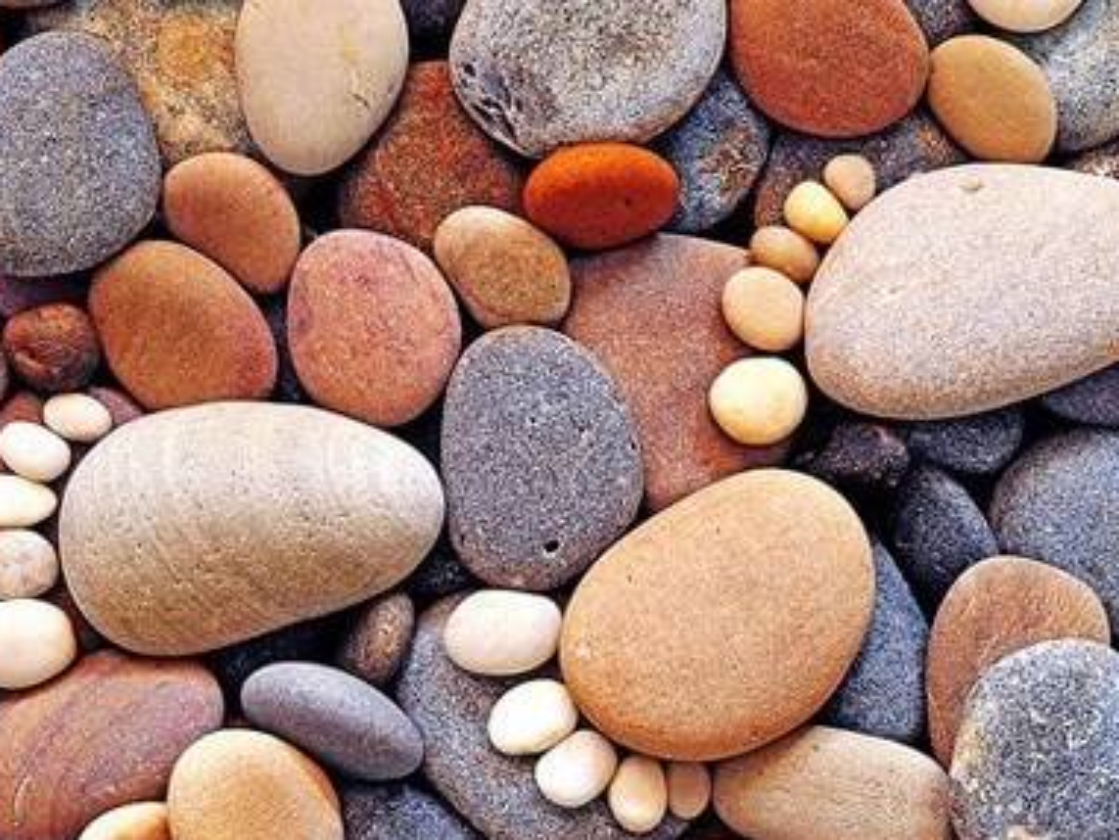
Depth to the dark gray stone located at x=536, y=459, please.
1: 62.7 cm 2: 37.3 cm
1
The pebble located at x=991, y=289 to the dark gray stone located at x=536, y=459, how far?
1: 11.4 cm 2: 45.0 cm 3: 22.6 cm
1
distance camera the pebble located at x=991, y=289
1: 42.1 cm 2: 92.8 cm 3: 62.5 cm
3
